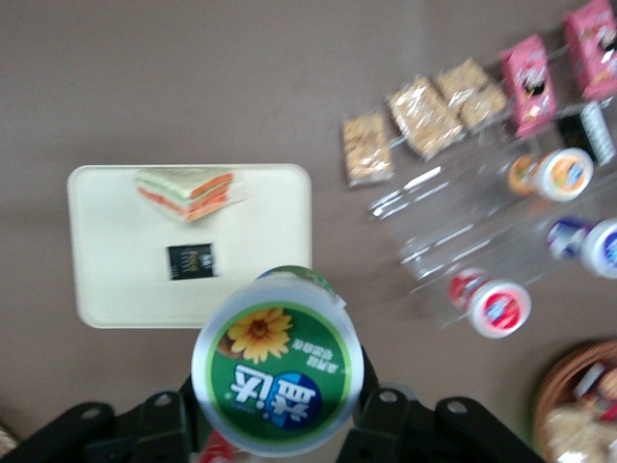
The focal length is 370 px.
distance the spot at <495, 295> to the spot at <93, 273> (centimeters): 59.1
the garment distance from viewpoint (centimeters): not in view
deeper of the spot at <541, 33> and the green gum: spot at <541, 33>
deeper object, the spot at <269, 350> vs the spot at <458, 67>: spot at <458, 67>
